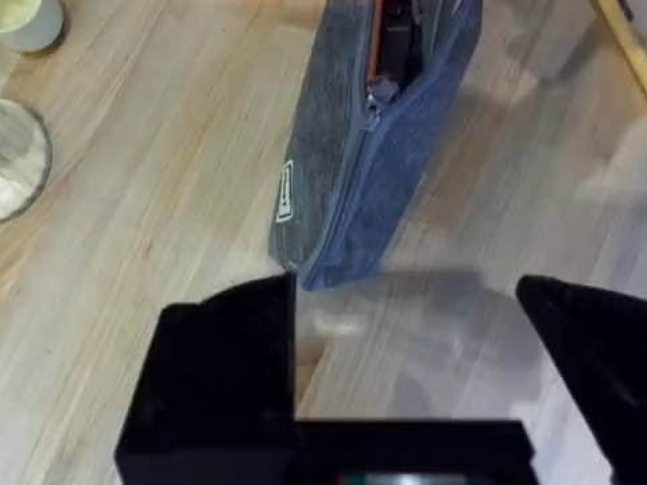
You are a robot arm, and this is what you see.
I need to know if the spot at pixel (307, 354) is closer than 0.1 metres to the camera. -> No.
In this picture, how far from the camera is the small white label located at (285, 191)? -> About 33 centimetres.
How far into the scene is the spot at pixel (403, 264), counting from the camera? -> About 34 centimetres.
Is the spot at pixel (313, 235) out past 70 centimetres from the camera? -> No.
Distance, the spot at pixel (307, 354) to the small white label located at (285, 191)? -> About 11 centimetres.
